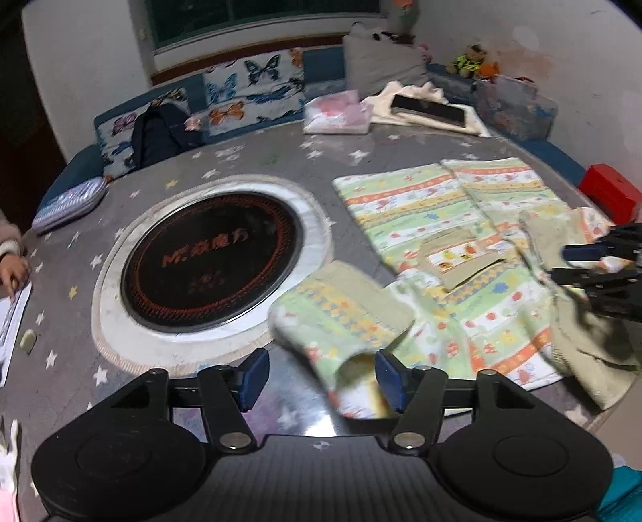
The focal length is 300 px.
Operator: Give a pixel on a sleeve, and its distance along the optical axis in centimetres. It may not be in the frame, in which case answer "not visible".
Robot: <340, 317>, 22 cm
